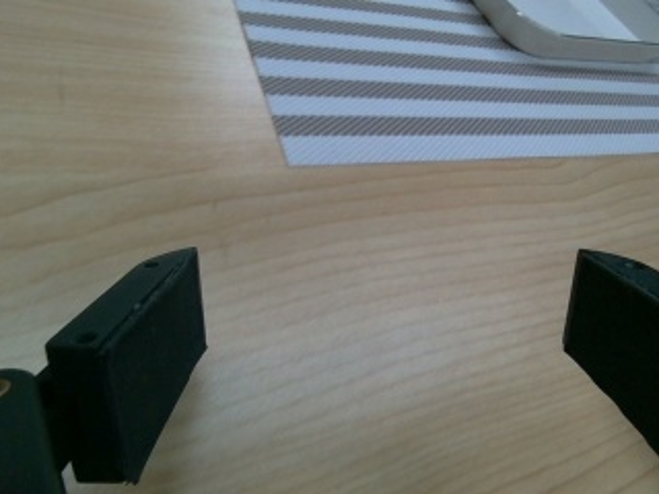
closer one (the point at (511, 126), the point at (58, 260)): the point at (58, 260)
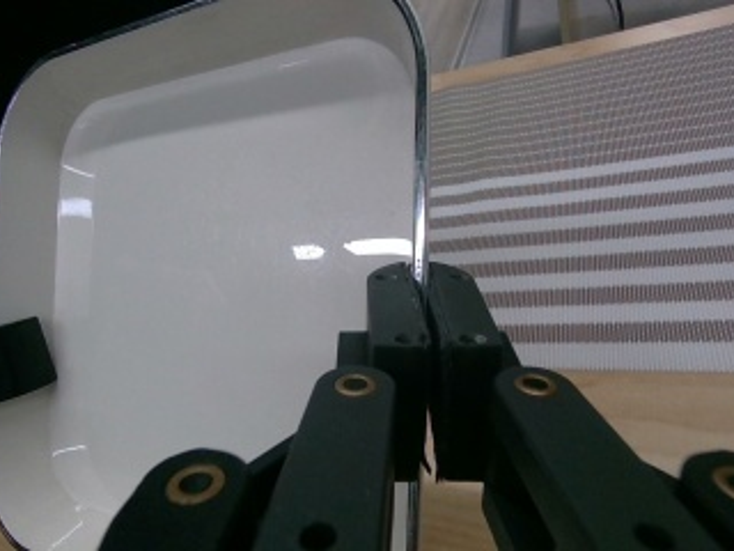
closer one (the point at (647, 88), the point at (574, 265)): the point at (574, 265)
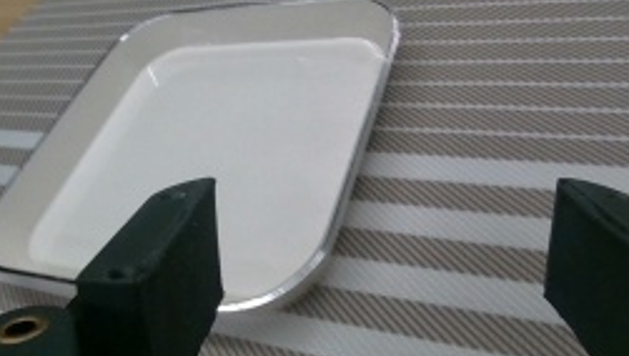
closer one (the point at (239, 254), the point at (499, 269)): the point at (499, 269)
